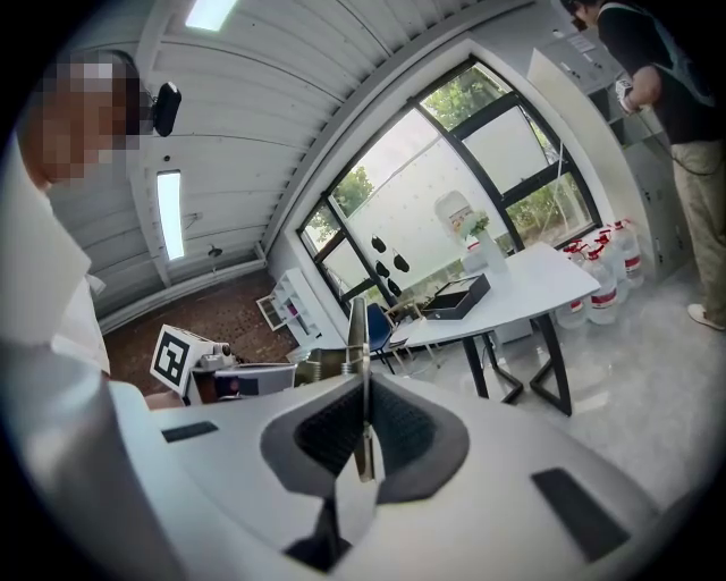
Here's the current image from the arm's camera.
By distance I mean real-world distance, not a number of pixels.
Distance, pixel column 344, row 251 to pixel column 396, row 364? Answer in a sentence.
=> The actual distance between pixel column 344, row 251 and pixel column 396, row 364 is close to 5.9 feet.
Which is at a greater distance from the camera, pixel column 235, row 151 or pixel column 244, row 169? Answer in a sentence.
=> Of the two, pixel column 235, row 151 and pixel column 244, row 169, the farther is pixel column 244, row 169.
Tell me how far it is between pixel column 235, row 151 and pixel column 284, row 302. Answer in a sentence.
=> From pixel column 235, row 151 to pixel column 284, row 302 it is 7.6 feet.
So how far away from us is pixel column 314, row 195 in this picture? Answer in a sentence.
=> The distance from the camera to pixel column 314, row 195 is 7.6 feet.
How far away does pixel column 396, row 364 sit from the point where this was shot? Answer in a sentence.
=> In this image, the depth of pixel column 396, row 364 is roughly 6.7 feet.
Need the closer of pixel column 344, row 251 and pixel column 455, row 299 to the camera. Answer in a sentence.
=> In the comparison between pixel column 344, row 251 and pixel column 455, row 299, the closer to the camera is pixel column 455, row 299.
Measure how far pixel column 455, row 299 and pixel column 314, row 195 are from each other. Answer in a sentence.
=> Pixel column 455, row 299 and pixel column 314, row 195 are 8.0 feet apart.
